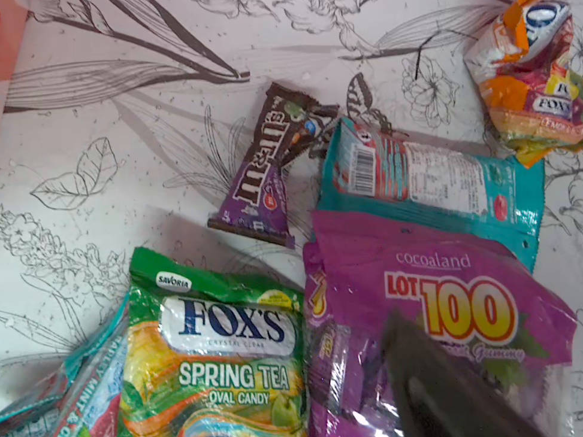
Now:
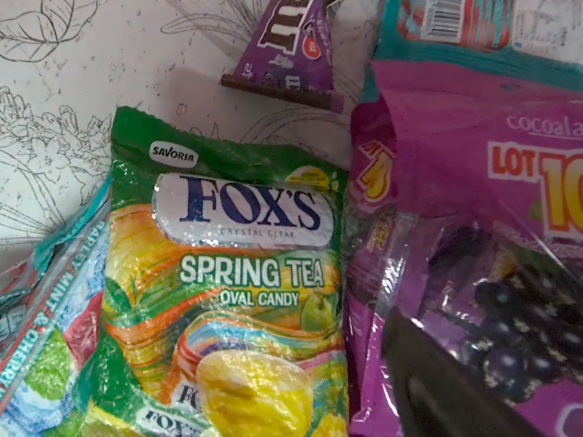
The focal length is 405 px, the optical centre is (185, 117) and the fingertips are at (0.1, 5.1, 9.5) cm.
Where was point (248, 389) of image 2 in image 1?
out of view
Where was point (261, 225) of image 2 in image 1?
[239, 338]
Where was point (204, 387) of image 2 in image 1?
out of view
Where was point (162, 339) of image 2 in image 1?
[166, 433]
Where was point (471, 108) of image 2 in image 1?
[373, 247]
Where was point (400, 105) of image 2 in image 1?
[327, 245]
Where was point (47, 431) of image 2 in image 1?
out of view
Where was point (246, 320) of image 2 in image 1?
[229, 416]
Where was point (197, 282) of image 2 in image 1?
[192, 384]
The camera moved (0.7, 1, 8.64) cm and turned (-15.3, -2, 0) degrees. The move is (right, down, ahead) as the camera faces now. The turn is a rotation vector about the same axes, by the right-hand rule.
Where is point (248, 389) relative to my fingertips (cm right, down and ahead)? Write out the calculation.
Match in image 1: out of view, so can't triangulate
Depth ~ 17.5 cm
Right of the camera ~ 2.7 cm
Down from the camera ~ 11.0 cm
From the fingertips = (right, down, depth) - fingertips = (2.7, 11.0, 17.5) - (0.1, 5.1, 9.5) = (2.6, 5.9, 8.0) cm
Between the fingers? no
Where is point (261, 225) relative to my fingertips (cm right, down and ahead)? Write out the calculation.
Match in image 1: (239, 338)
Lens distortion: small
Corrected for the turn = (239, 338) rotated by (15.3, 2, 0) degrees = (248, 214)
Shift in x = 248 - 261 = -13 px
Pixels from centre = 248 - 185 = 63 px
Depth = (focal length * move right - pixels from centre * move ahead) / shift = (405 * 0.7 - 63 * 8.64) / (-13) = (283.5 - 544.32) / (-13) = -260.82 / (-13) = 20.1 cm
Right of the camera ~ 3.8 cm
Down from the camera ~ 5.0 cm
From the fingertips = (right, down, depth) - fingertips = (3.8, 5.0, 20.1) - (0.1, 5.1, 9.5) = (3.7, -0.1, 10.6) cm
Between the fingers? no
